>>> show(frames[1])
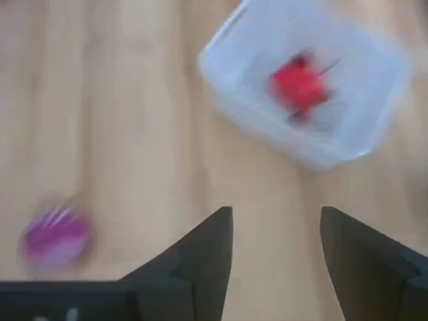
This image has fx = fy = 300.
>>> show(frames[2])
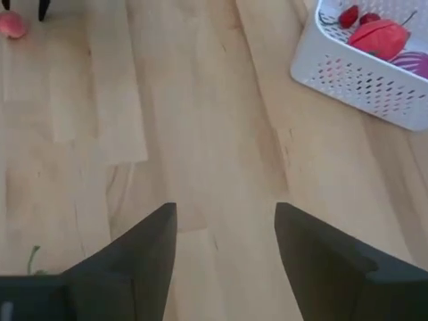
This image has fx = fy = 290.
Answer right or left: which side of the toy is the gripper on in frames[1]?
right
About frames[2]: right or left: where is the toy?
right
